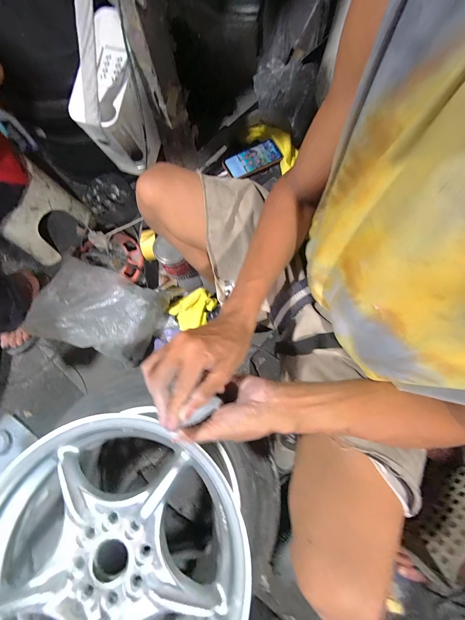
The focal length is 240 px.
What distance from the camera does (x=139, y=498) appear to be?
37.2cm

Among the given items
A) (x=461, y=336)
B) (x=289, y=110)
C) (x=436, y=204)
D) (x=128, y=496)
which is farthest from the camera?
(x=289, y=110)

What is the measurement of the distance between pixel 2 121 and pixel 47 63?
48.6cm

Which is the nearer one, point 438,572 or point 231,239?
point 231,239

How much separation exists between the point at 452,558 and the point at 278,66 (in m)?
1.225

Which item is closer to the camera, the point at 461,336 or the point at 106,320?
the point at 461,336

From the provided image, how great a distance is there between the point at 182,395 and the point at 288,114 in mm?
897

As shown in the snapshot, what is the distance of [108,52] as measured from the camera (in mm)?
419

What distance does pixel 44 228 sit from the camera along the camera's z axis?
740 mm

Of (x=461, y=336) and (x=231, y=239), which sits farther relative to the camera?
(x=231, y=239)

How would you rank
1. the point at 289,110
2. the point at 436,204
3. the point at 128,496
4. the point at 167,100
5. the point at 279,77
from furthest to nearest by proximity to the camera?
the point at 289,110 > the point at 279,77 > the point at 167,100 > the point at 128,496 > the point at 436,204

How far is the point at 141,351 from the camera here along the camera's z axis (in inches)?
28.13

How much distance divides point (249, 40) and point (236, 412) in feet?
4.226

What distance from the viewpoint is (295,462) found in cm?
35.2

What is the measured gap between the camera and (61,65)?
1.724 ft

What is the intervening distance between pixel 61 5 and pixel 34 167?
35.9 centimetres

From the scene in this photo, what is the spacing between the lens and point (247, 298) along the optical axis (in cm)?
32.0

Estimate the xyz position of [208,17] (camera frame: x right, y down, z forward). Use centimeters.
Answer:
(-7.7, -92.9, 76.0)

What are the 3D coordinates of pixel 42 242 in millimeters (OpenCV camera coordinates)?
(-572, -203, 721)

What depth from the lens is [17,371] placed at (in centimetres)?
72.9

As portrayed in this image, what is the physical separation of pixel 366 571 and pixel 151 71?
77.9 centimetres

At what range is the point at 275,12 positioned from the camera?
33.94 inches

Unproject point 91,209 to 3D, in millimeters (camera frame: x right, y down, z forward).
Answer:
(-438, -314, 746)
